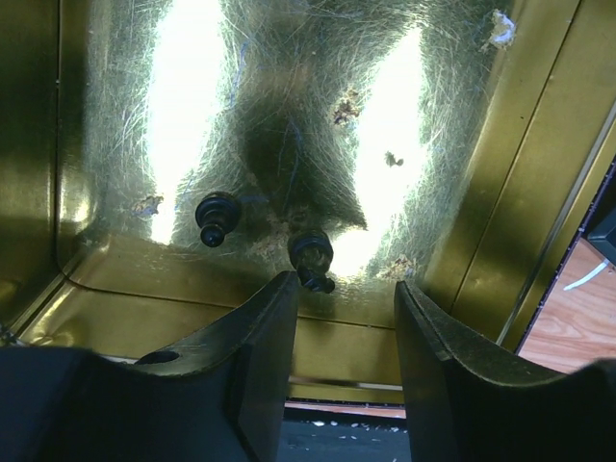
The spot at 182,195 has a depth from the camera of 16.0 cm.
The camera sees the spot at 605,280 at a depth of 20.1 cm.
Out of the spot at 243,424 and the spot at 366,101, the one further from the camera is the spot at 366,101.
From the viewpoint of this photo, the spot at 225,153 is 15.5 cm away.
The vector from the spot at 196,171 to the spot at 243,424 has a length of 10.3 cm.
